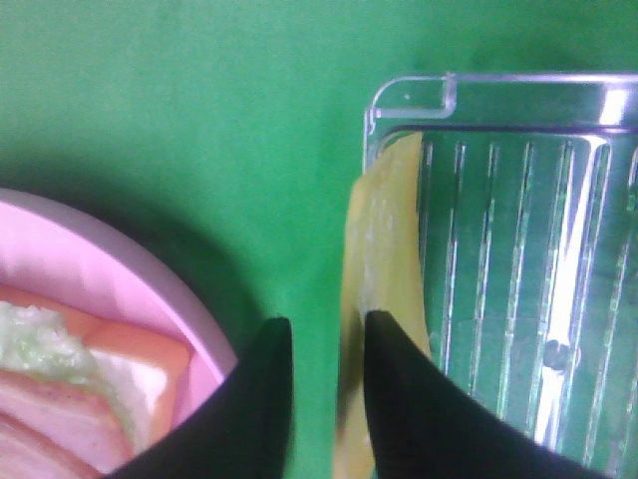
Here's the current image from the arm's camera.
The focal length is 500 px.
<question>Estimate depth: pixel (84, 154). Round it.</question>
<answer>That's 19 cm.</answer>
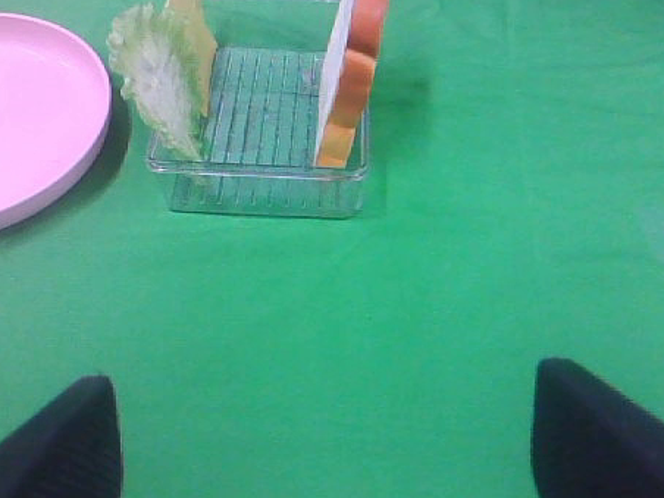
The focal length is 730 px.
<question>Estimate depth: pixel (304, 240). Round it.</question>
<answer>That's 45 cm.</answer>
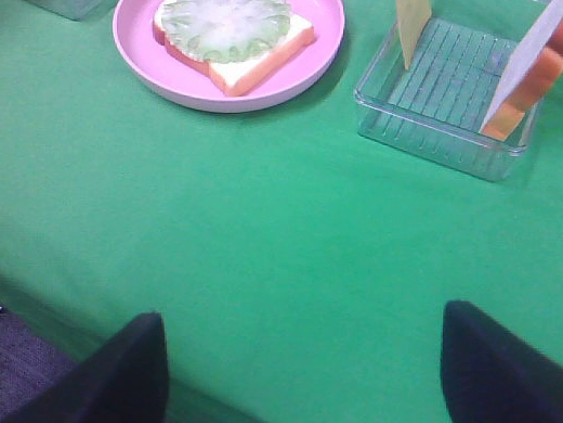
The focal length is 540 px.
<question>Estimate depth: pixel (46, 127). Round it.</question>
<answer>That's 46 cm.</answer>
